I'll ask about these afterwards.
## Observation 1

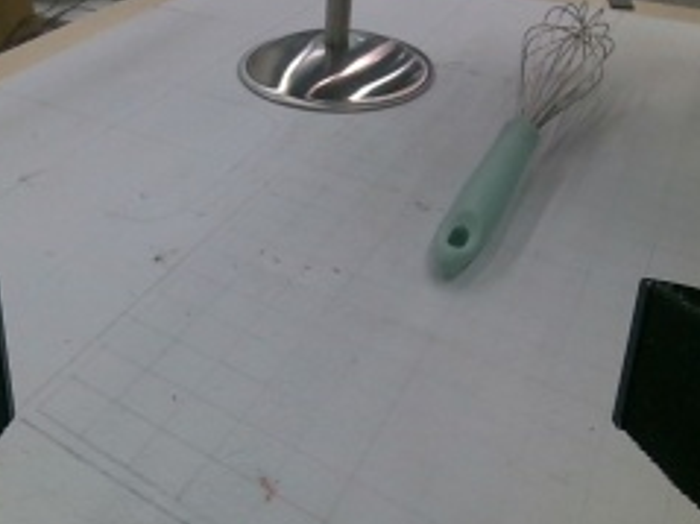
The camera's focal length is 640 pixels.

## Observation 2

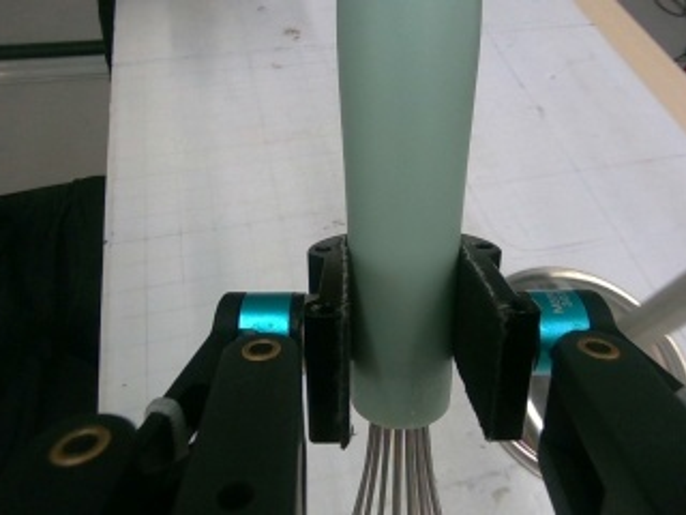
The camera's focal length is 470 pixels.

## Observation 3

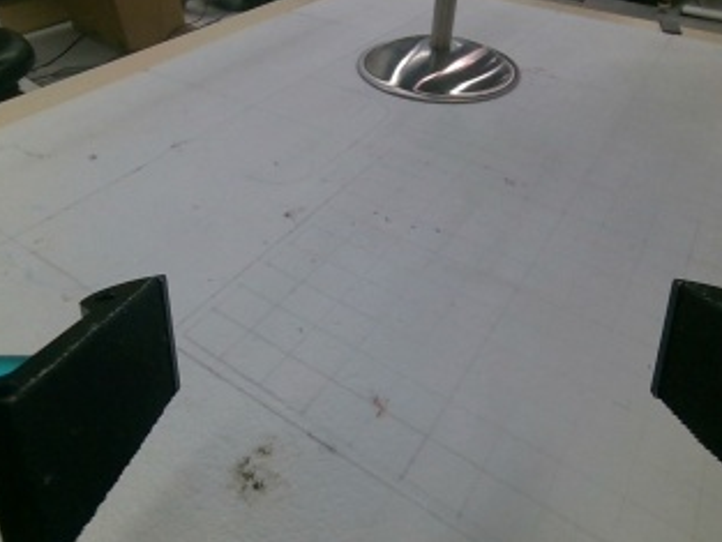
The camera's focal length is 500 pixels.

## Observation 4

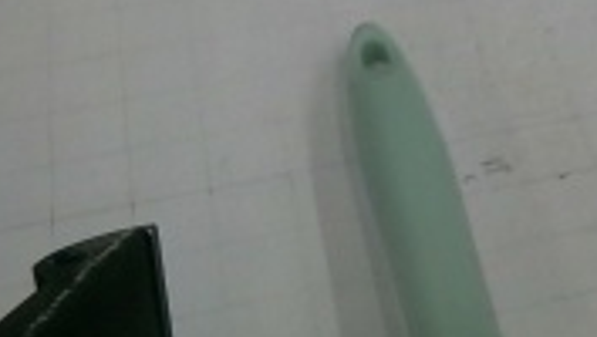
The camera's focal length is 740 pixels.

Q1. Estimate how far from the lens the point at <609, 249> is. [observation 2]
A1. About 34.6 centimeters.

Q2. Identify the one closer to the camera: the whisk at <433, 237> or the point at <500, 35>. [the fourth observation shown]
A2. The whisk at <433, 237> is in front.

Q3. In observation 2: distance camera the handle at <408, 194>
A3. Roughly 7.9 centimeters.

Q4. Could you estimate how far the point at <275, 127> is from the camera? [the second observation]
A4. 39.5 centimeters, roughly.

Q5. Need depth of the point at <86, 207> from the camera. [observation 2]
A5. 48.0 centimeters, roughly.

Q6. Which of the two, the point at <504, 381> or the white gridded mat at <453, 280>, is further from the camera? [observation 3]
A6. I think the white gridded mat at <453, 280>.

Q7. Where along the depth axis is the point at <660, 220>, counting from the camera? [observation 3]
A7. Around 30.4 centimeters.

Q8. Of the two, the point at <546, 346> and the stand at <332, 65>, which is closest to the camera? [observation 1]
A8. The point at <546, 346>, it seems.

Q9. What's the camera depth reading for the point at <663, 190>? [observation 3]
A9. I'd estimate 32.7 centimeters.

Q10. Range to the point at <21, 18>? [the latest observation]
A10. It's about 27.9 centimeters away.

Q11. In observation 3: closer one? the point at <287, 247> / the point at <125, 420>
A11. Pretty sure it's the point at <125, 420>.

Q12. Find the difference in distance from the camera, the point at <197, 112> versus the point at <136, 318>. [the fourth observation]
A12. By about 16.4 centimeters.

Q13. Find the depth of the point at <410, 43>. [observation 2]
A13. I'd estimate 7.4 centimeters.

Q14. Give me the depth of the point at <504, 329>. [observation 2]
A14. That's 6.9 centimeters.

